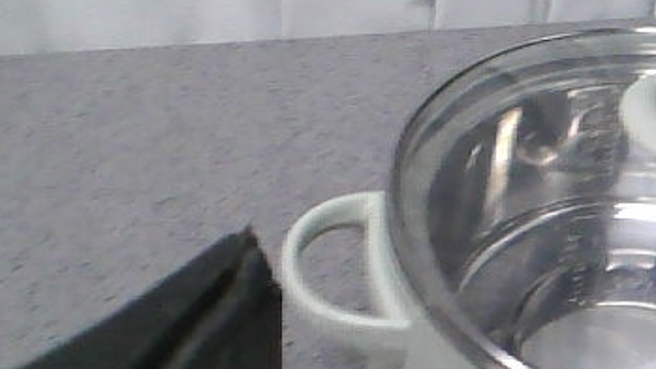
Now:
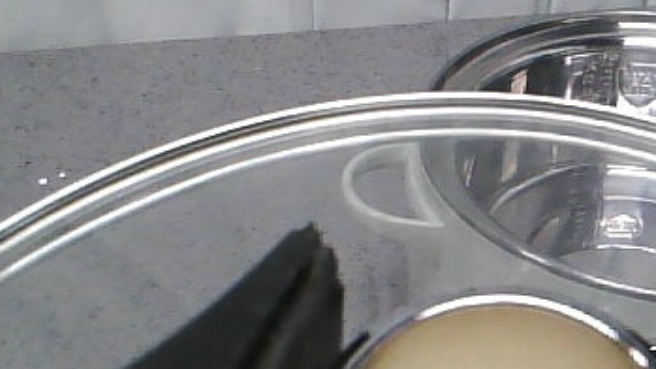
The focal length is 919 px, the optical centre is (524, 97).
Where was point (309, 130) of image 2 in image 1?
hidden
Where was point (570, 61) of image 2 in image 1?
[575, 99]
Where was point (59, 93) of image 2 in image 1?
out of view
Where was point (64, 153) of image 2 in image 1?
out of view
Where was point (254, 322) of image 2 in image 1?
on the gripper
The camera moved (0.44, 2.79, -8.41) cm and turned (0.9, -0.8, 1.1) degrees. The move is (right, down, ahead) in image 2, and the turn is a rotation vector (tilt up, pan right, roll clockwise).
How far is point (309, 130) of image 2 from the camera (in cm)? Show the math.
Same point in image 1: hidden, so can't triangulate
Depth ≈ 25.4 cm
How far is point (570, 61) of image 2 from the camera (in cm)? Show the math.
Same point in image 1: (575, 99)
Lens distortion: small
With the camera's turn undone = (575, 99) rotated by (-0.9, 0.8, -1.1) degrees = (588, 112)
Parallax in y = 112 − 61 = 51 px
Pixels from centre = 112 − 97 = 15 px
Depth = (focal length × move down − pixels from centre × move ahead) ÷ parallax = (919 × 2.79 − 15 × (-8.41)) ÷ 51 = (2564.01 − (-126.15)) ÷ 51 = 2690.16 ÷ 51 = 52.7 cm
